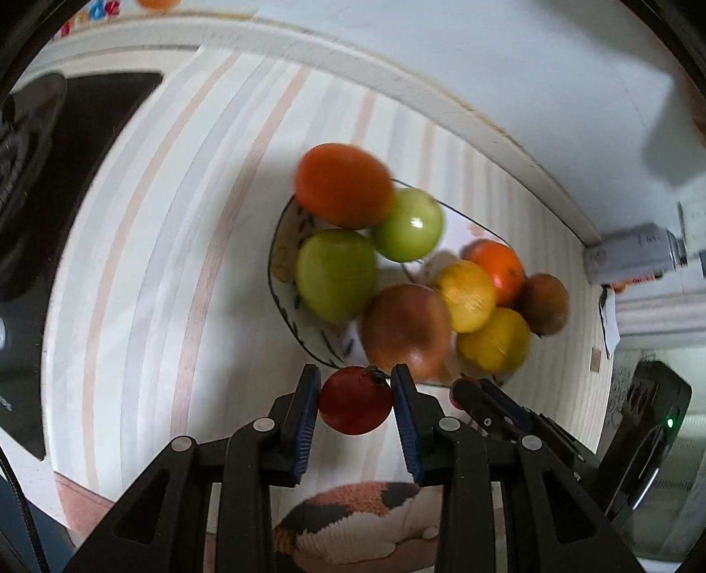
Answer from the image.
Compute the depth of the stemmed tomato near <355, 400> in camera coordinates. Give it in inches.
Approximately 3.8 in
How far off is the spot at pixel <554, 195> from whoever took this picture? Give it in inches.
Approximately 13.5 in
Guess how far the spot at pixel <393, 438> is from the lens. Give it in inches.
Approximately 8.5 in
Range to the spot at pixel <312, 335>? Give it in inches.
Approximately 7.2 in
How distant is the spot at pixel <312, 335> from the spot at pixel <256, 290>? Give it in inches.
Approximately 2.1 in
